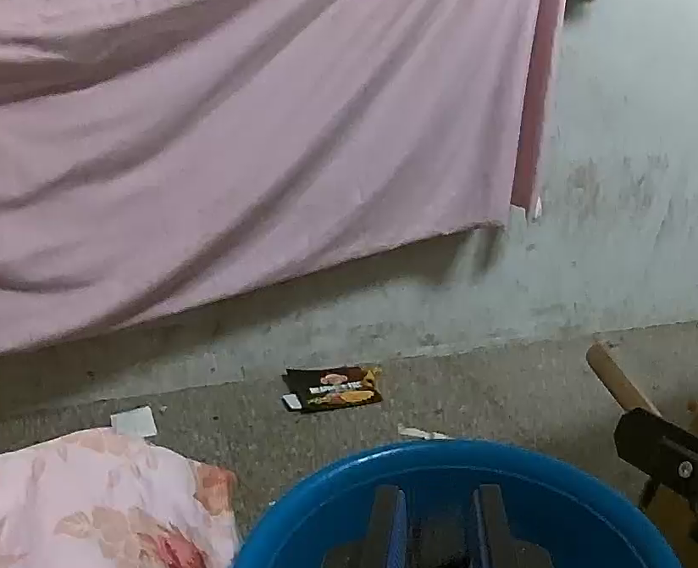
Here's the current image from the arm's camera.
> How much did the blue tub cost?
The photo can't tell me that.
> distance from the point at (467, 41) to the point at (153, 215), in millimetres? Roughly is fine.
about 674 mm
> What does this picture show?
A blue tub stands on a grey floor near a floral fabric, a dark printed packet and some white scraps, with a pink cloth hanging against a worn, pale wall behind.
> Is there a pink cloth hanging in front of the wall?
Yes, a pink cloth is hanging in front of the wall.
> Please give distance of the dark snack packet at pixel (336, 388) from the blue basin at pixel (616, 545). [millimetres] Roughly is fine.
about 921 mm
